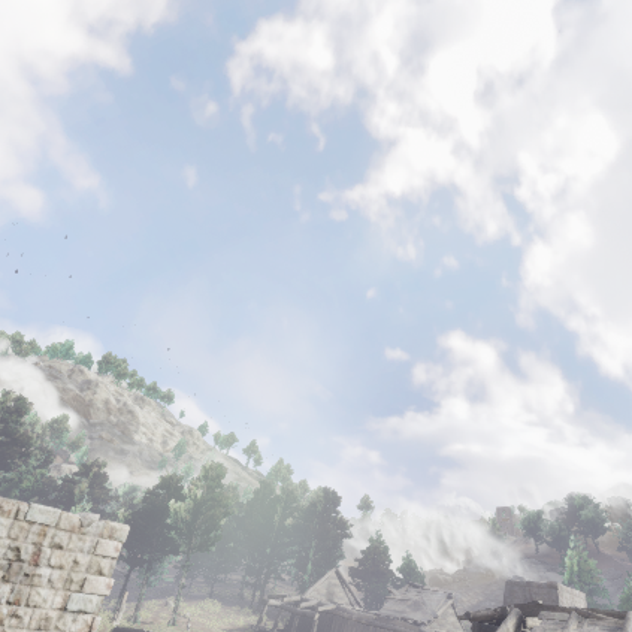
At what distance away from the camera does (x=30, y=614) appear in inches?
480

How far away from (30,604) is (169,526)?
39.3 m

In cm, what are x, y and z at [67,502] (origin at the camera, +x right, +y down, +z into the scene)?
(-2682, 2049, 5602)

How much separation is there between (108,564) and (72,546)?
1.12 m

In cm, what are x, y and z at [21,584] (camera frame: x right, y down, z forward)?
(-685, 634, 1221)

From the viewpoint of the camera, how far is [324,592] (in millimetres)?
51708

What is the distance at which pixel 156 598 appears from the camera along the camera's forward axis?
6399 cm

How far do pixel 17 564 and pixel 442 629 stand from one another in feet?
135

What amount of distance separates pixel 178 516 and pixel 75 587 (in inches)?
1419

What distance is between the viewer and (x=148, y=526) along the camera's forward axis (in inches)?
1879

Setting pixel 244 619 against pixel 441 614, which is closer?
pixel 441 614

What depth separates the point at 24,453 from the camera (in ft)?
170

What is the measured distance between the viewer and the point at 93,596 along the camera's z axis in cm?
1314

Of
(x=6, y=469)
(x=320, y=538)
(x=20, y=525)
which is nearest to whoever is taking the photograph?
(x=20, y=525)

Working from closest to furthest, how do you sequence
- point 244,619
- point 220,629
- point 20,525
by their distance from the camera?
point 20,525 → point 220,629 → point 244,619

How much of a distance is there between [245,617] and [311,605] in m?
14.3

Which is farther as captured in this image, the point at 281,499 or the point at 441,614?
the point at 281,499

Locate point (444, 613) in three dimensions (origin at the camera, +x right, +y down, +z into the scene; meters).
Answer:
(11.64, 26.28, 42.66)

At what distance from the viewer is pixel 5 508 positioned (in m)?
12.3

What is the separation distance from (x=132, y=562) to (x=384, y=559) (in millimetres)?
40914

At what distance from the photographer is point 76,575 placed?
42.8 ft

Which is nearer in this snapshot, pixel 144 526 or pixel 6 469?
pixel 144 526

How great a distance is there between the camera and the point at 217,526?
47.5 metres
